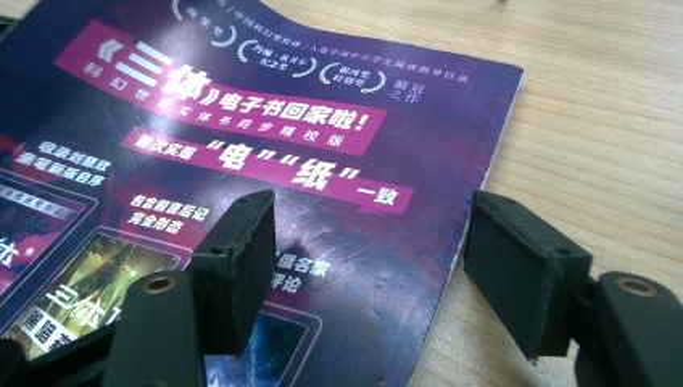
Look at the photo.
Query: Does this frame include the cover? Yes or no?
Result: yes
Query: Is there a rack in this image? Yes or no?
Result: no
